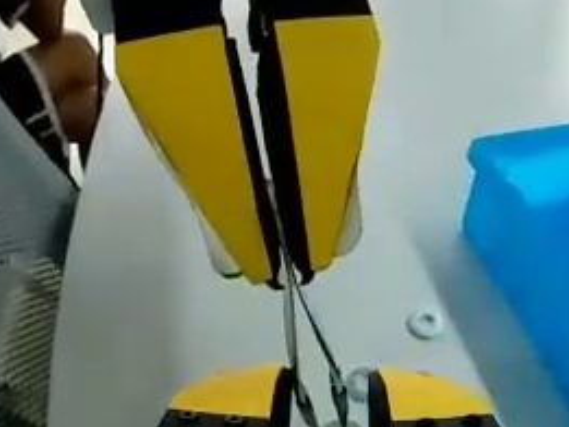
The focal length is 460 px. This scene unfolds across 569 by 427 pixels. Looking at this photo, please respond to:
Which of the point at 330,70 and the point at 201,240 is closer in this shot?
the point at 330,70

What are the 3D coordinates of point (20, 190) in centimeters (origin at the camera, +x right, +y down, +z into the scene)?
(-15.3, -0.9, 23.5)

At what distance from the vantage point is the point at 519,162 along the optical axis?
211 mm

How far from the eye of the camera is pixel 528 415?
156 mm

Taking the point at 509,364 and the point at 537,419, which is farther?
the point at 509,364

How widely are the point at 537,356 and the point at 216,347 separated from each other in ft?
0.456

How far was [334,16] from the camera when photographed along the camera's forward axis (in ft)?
0.268

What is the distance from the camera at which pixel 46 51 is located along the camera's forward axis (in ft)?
2.431

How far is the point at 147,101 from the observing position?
2.96 inches

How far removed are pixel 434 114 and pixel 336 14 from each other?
259 mm

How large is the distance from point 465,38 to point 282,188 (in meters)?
0.426

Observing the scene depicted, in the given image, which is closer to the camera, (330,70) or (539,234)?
(330,70)

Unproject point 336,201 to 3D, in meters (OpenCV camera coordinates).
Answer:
(0.009, -0.002, 0.078)

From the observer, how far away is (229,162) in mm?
75

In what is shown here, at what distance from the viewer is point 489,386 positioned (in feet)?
0.551

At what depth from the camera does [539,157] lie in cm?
21.3

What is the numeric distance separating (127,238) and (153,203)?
0.029 metres

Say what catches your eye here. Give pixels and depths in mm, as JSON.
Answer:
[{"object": "loose washer", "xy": [428, 325], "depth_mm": 192}]
